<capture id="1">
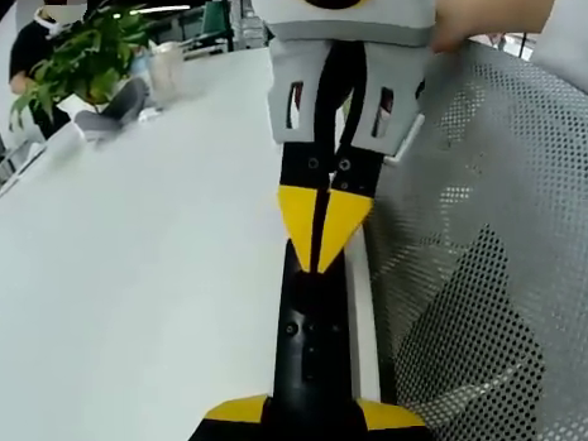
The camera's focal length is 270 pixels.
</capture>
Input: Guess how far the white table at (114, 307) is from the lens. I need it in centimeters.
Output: 15.8 cm.
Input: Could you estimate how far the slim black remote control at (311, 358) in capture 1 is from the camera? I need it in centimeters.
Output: 11.7 cm.
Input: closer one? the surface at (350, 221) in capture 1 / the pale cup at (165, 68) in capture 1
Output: The surface at (350, 221) in capture 1.
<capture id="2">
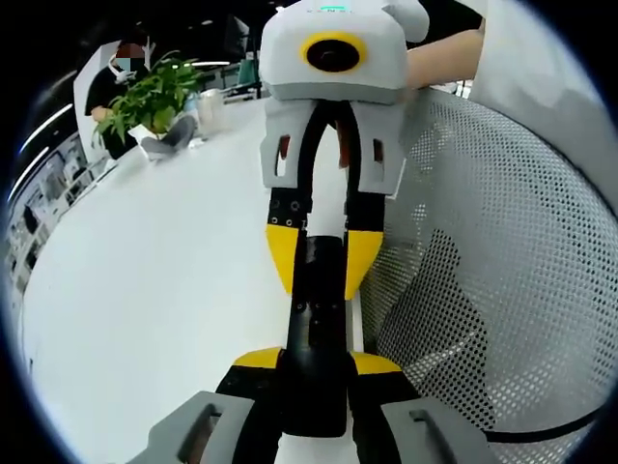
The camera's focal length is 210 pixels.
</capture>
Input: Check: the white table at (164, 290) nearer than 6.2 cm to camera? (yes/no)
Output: No.
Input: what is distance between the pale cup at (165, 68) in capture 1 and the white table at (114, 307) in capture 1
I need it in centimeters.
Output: 50.0 cm.
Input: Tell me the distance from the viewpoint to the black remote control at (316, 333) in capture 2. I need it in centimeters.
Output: 11.8 cm.
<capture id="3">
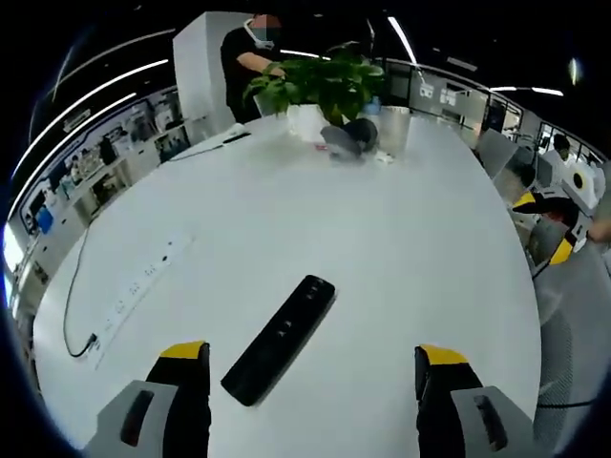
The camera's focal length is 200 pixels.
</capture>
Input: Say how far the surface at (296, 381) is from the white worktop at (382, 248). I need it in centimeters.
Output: 19.3 cm.
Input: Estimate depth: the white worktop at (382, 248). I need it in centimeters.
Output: 26.1 cm.
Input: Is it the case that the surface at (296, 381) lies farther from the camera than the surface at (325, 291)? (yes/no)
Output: No.
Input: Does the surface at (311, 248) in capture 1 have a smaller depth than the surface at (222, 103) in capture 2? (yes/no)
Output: Yes.
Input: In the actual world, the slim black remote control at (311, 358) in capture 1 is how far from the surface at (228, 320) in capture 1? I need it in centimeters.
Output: 5.8 cm.
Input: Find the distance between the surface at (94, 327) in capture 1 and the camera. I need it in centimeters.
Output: 14.6 cm.
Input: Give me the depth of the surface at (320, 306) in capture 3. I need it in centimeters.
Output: 20.0 cm.
